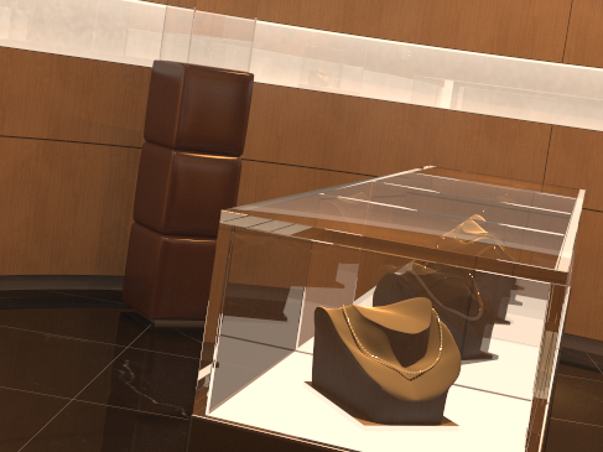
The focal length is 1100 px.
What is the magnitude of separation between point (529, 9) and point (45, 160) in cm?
329

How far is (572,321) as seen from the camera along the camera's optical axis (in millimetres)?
7309

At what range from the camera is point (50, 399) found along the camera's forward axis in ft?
15.4

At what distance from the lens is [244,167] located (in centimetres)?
725

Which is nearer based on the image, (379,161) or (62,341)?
(62,341)

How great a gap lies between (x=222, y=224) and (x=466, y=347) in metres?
0.47

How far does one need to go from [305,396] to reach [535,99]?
223 inches

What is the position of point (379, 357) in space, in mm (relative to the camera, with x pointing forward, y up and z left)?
(1888, -222, -132)

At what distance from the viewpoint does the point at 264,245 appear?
1.93 m

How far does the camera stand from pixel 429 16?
7298 millimetres

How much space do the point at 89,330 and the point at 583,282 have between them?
3269 millimetres

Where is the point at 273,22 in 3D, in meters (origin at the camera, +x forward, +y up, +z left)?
(7.16, 1.34, 0.19)

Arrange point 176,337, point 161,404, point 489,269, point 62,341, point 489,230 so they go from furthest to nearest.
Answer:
1. point 176,337
2. point 62,341
3. point 161,404
4. point 489,230
5. point 489,269

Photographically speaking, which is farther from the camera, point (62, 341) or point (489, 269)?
point (62, 341)

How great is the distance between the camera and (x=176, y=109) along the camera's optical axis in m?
6.11

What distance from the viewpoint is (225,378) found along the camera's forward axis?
6.45 ft

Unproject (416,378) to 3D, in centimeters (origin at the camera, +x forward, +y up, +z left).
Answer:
(187, -26, -19)

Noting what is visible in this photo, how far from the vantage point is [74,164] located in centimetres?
669

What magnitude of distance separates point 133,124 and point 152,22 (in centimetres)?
65

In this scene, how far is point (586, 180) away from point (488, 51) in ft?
3.48

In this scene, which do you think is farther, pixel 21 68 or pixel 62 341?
pixel 21 68

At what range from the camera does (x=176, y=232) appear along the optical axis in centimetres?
623

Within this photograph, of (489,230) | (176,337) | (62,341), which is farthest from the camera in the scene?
(176,337)
